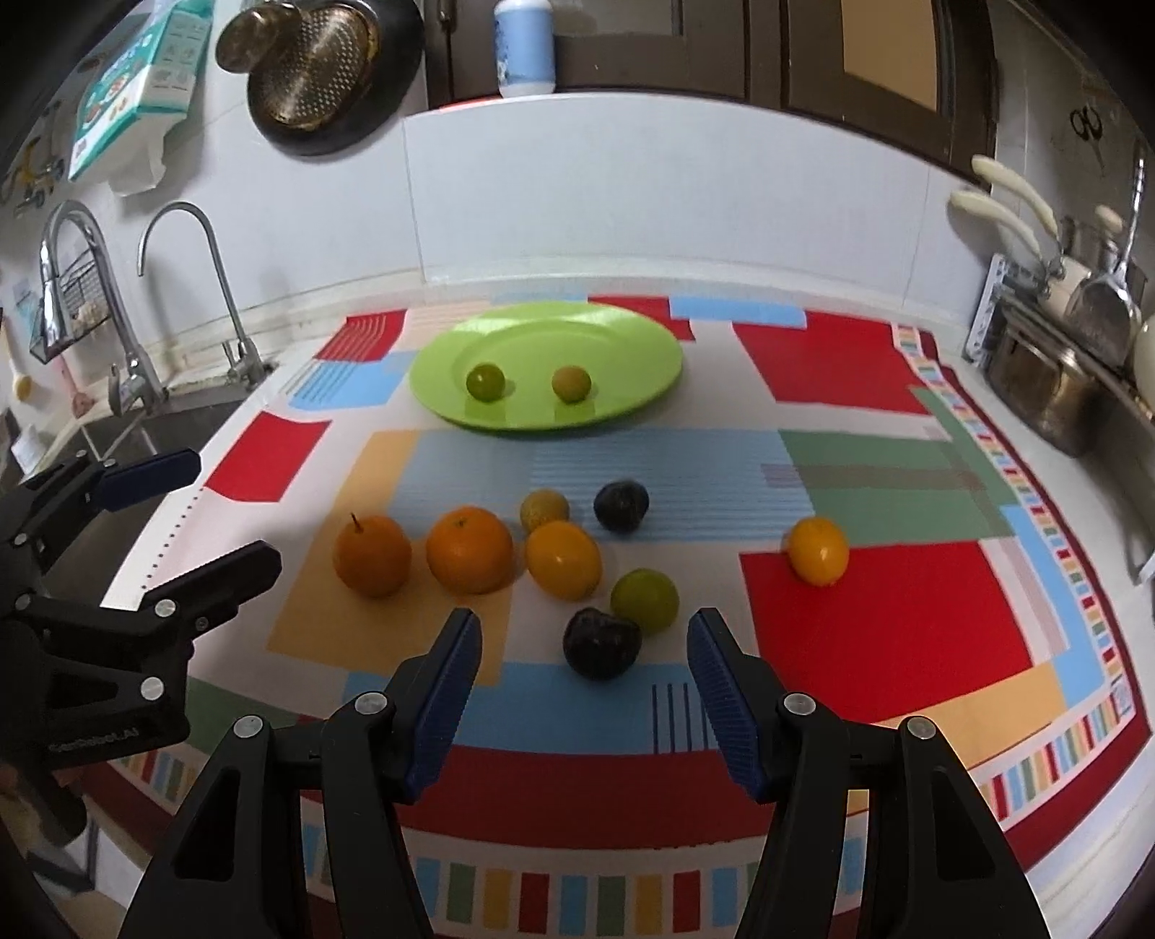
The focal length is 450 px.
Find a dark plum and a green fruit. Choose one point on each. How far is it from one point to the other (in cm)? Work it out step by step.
Dark plum: at (601, 641), depth ≈ 16.0 cm
Green fruit: at (644, 602), depth ≈ 17.6 cm
Difference in the image plane ≈ 2.1 cm
Depth difference = 17.6 − 16.0 = 1.6 cm
Distance = √(difference in the image plane² + depth difference²) = √(2.1² + 1.6²) = 2.6 cm
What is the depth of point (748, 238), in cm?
39.6
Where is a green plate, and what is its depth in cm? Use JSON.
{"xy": [636, 340], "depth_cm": 36.8}
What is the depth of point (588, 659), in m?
0.16
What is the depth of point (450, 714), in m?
0.09
